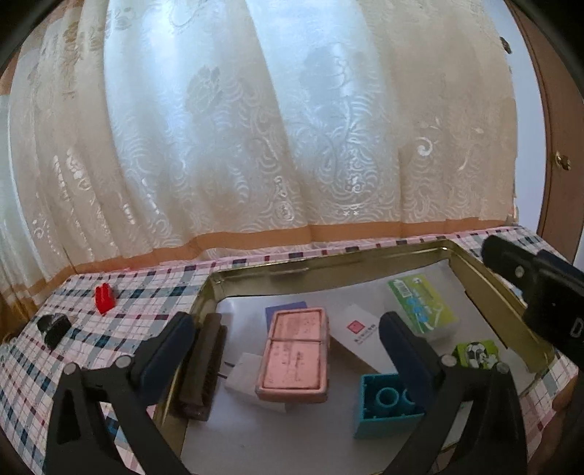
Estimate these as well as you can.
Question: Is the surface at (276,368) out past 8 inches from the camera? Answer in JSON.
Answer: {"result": false}

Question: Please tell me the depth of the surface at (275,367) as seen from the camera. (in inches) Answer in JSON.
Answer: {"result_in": 5.0}

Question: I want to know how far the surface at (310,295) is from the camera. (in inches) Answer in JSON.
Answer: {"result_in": 9.5}

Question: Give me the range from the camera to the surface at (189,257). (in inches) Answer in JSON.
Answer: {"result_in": 14.3}

